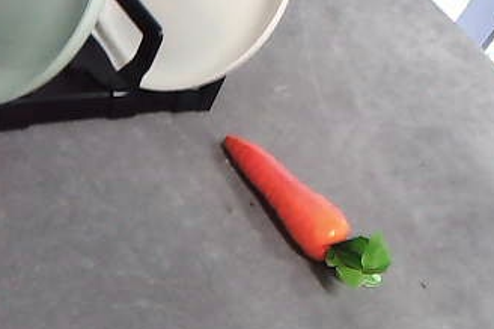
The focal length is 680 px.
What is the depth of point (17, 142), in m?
0.474
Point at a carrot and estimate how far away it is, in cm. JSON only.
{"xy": [311, 218], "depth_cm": 52.4}
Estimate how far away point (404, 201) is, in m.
0.672
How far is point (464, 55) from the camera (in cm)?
102.5
